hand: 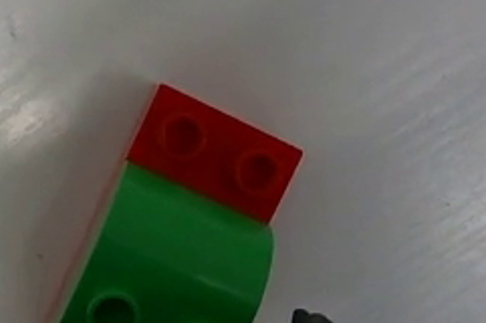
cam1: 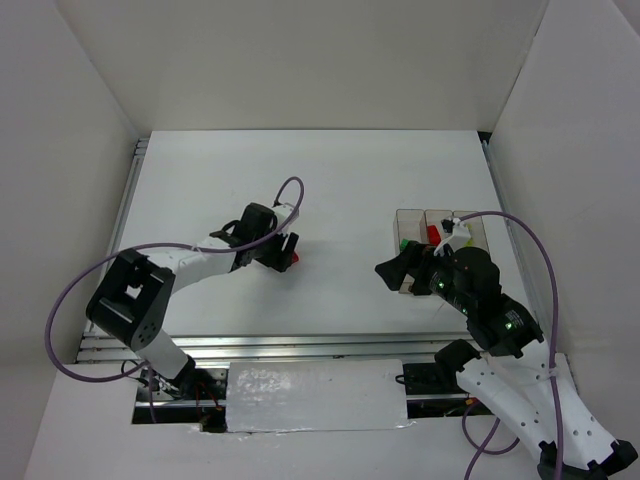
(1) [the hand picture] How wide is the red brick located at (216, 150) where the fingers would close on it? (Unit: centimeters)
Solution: 1.6
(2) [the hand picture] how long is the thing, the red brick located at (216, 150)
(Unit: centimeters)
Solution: 3.1
